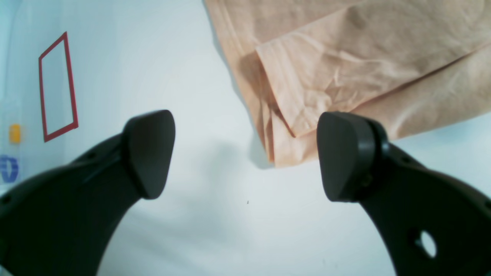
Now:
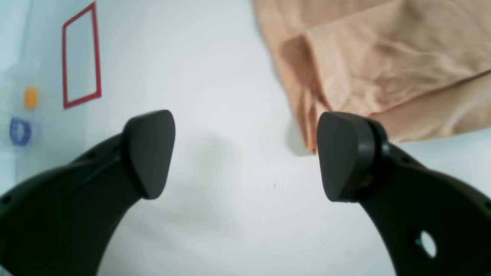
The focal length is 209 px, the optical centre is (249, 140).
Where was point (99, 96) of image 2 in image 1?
[76, 126]
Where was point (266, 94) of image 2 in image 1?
[228, 111]
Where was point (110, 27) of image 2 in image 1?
[82, 57]
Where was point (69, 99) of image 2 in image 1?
[48, 132]
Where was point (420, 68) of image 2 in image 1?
[366, 74]
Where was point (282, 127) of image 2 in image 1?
[245, 142]
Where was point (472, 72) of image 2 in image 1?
[418, 73]
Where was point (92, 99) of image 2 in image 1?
[70, 130]
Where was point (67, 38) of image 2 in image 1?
[43, 70]
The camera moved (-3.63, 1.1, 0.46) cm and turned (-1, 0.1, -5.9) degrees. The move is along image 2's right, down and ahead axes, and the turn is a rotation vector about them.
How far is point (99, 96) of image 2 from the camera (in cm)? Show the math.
Same point in image 1: (76, 126)
Lens distortion: small
Without the rotation = (76, 126) rotated by (1, -0.1, 5.9) degrees = (78, 105)
Shift in x = 78 - 99 = -21 px
Pixels from centre = 78 - 249 = -171 px
Depth = (focal length * move right - pixels from centre * move ahead) / shift = (209 * (-3.63) - (-171) * 0.46) / (-21) = (-758.67 - (-78.66)) / (-21) = -680.01 / (-21) = 32.4 cm
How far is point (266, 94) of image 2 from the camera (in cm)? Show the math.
Same point in image 1: (228, 111)
Lens distortion: small
Without the rotation = (228, 111) rotated by (1, -0.1, 5.9) degrees = (231, 105)
Shift in x = 231 - 266 = -35 px
Pixels from centre = 231 - 249 = -18 px
Depth = (focal length * move right - pixels from centre * move ahead) / shift = (209 * (-3.63) - (-18) * 0.46) / (-35) = (-758.67 - (-8.28)) / (-35) = -750.39 / (-35) = 21.4 cm
